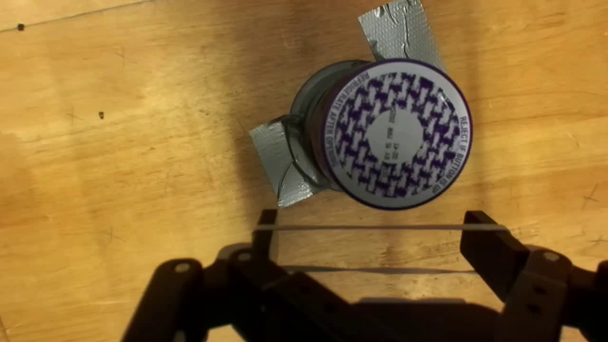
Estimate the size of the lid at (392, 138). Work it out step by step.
Actual span ≈ 6.4 cm
Endpoints: (342, 189), (451, 80)
Apparent span = √((451 − 342)² + (189 − 80)²) = 154 px
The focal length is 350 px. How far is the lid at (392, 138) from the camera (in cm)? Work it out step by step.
Depth = focal length × actual span ÷ apparent span = 350 × 6.4 ÷ 154 = 14.5 cm
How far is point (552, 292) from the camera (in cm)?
9.0
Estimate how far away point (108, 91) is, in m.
0.28
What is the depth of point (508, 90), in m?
0.28
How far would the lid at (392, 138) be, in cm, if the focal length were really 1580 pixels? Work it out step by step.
Depth = focal length × actual span ÷ apparent span = 1580 × 6.4 ÷ 154 = 65.7 cm
